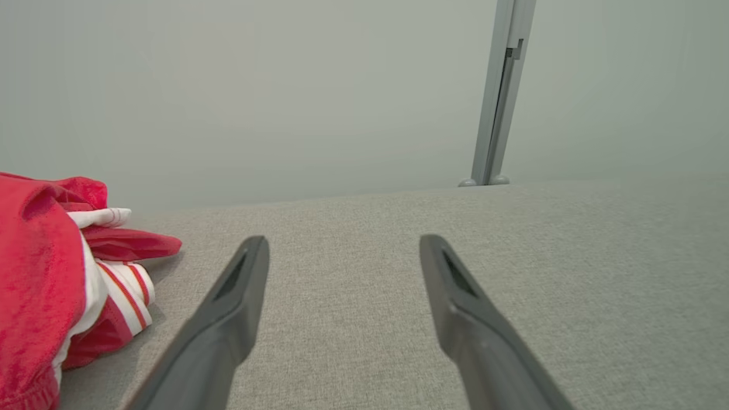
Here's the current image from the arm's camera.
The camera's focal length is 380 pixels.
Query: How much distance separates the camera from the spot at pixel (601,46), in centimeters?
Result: About 70.1 cm.
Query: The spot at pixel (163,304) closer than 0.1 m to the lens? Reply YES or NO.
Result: NO.
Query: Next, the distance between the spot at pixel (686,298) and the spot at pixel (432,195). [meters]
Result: About 0.251 m.
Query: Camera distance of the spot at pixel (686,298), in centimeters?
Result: About 27.9 cm.
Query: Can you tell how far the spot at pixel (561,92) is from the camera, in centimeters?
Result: About 73.5 cm.
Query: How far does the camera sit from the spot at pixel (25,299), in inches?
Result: About 6.8 in.
